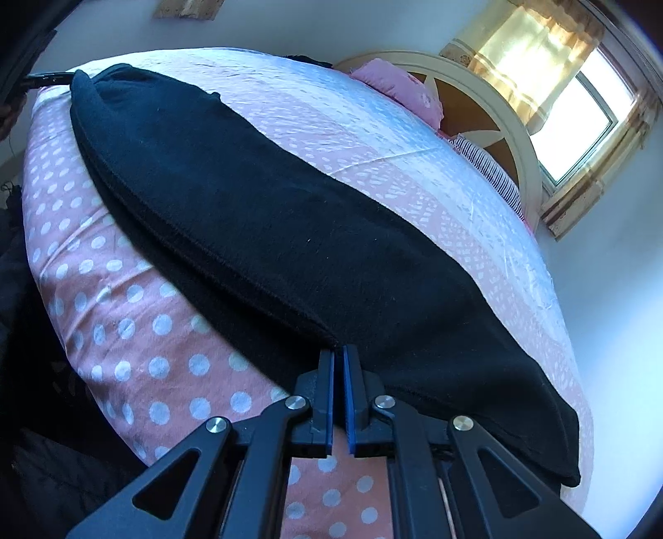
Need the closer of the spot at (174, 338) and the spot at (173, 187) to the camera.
The spot at (174, 338).
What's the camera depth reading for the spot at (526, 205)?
Around 53.1 inches.
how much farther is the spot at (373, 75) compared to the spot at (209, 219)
Around 36.1 inches.
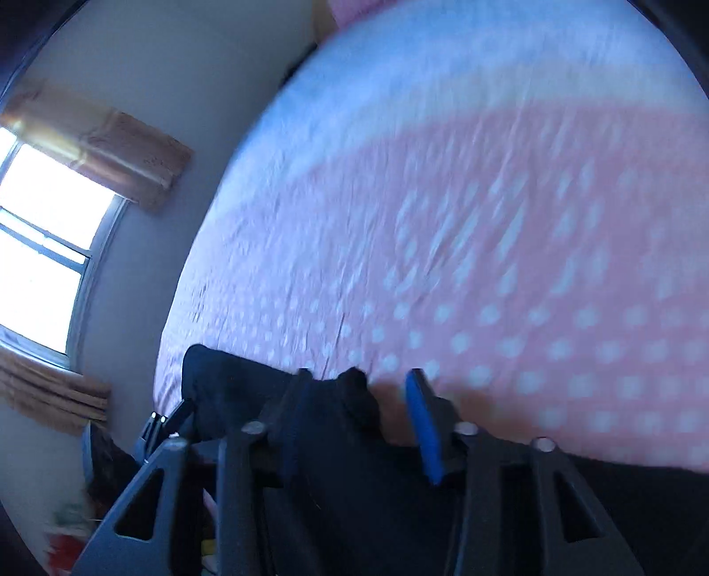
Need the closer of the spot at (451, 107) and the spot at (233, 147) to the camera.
The spot at (451, 107).
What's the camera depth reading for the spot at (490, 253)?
Around 5.4 inches.
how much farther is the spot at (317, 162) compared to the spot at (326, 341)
Around 4.1 inches.
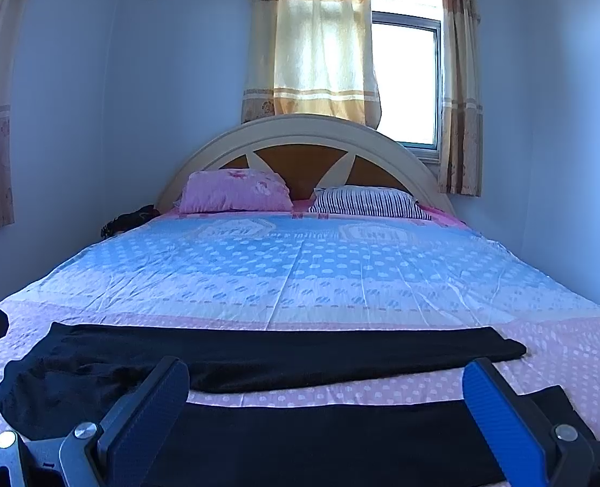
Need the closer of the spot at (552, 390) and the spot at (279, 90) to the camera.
The spot at (552, 390).
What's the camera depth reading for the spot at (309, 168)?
Around 77.8 inches.
